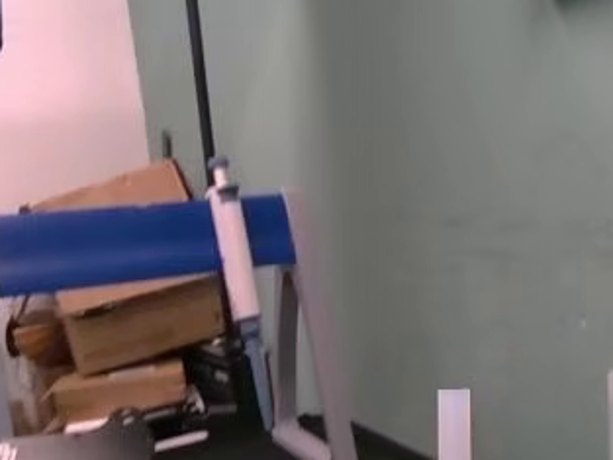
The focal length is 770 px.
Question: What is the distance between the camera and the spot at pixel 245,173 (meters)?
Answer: 1.88 m

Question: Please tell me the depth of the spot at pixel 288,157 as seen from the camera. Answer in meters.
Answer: 1.64 m

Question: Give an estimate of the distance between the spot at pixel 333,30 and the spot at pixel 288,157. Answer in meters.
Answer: 0.33 m

